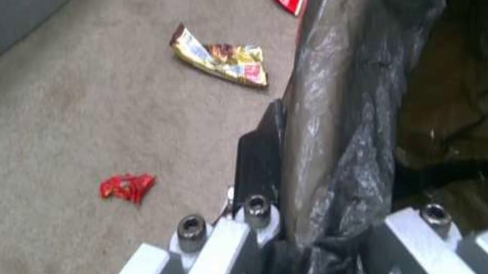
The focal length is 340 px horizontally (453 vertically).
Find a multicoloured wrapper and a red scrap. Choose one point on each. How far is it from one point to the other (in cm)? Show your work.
Multicoloured wrapper: at (235, 63), depth: about 66.5 cm
Red scrap: at (129, 187), depth: about 48.8 cm
Gap in the image plane: about 20.8 cm
Depth gap = 66.5 - 48.8 = 17.7 cm
Distance = sqrt(gap in the image plane^2 + depth gap^2) = sqrt(20.8^2 + 17.7^2) = 27.3 cm
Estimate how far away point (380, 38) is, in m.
0.123
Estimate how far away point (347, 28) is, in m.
0.117
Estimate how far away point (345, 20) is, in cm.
11.8
